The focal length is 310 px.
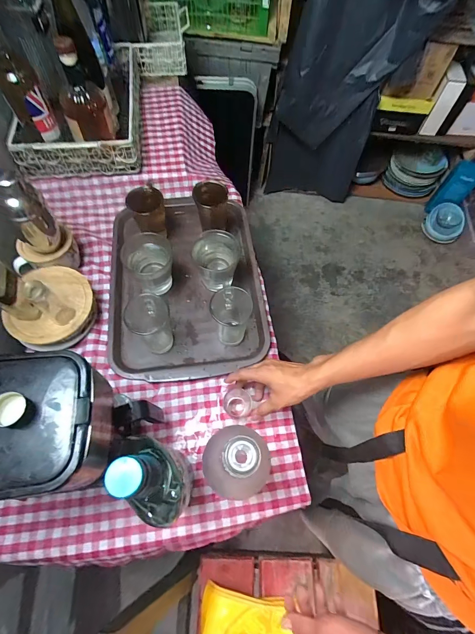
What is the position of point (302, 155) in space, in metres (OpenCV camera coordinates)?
(0.316, -0.787, 1.525)

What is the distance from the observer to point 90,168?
698mm

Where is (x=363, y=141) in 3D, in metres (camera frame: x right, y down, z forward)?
(0.583, -0.810, 1.445)

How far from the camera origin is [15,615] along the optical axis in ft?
1.617

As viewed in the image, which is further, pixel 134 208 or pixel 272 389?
pixel 134 208

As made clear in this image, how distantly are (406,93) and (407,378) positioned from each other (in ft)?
4.299

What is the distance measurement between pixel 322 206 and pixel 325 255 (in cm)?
35.4

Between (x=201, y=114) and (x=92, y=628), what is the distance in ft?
4.551

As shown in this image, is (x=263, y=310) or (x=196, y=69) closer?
(x=263, y=310)

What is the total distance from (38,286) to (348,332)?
46.66 inches

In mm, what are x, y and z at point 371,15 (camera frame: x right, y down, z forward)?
(434, -975, 1011)

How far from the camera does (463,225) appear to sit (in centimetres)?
144.2

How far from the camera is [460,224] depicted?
144.4 centimetres

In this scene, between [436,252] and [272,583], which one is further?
[436,252]

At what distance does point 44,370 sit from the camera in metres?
0.321

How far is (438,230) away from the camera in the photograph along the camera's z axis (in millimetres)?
1486

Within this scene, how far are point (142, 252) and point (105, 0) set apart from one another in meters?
0.751

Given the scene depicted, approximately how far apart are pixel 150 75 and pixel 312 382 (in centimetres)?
95.8

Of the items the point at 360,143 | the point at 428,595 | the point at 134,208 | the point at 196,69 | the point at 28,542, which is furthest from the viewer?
the point at 360,143

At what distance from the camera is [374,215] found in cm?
162.9

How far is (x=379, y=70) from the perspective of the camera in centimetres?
113.8

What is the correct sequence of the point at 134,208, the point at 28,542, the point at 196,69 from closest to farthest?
the point at 28,542
the point at 134,208
the point at 196,69

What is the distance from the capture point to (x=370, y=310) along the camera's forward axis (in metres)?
1.407
